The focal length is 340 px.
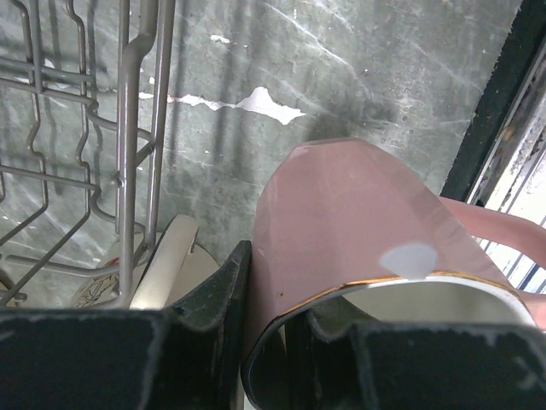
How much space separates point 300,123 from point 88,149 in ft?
0.460

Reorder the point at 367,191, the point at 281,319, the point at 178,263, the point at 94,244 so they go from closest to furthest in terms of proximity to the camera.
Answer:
the point at 281,319, the point at 367,191, the point at 178,263, the point at 94,244

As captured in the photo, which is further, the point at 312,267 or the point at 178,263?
the point at 178,263

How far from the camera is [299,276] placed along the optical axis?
0.089 m

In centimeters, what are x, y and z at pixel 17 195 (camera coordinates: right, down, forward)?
(-18.4, -0.9, 23.8)

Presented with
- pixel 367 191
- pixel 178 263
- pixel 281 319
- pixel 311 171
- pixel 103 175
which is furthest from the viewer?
pixel 103 175

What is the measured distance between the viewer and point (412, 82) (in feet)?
0.632

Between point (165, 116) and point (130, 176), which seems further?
point (165, 116)

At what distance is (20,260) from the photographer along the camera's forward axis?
0.872 feet

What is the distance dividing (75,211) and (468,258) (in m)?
0.252

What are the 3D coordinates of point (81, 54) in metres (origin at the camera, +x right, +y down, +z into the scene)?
(-0.109, -0.087, 0.189)

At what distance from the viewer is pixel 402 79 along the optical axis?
192mm

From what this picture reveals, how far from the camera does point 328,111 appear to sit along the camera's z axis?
0.203 metres

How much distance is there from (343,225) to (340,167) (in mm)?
37

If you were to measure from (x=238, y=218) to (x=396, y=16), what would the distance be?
0.157 metres

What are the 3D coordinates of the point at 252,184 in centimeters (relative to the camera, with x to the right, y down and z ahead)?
(-1.3, -1.6, 22.9)

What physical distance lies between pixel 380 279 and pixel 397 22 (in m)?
0.156

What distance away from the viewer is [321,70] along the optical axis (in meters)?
0.191

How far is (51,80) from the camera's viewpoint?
196 millimetres

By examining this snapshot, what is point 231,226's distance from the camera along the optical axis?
0.813 ft

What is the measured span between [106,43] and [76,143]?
0.069 meters

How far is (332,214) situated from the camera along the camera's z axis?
0.352ft

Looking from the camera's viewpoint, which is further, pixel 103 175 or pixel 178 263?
pixel 103 175
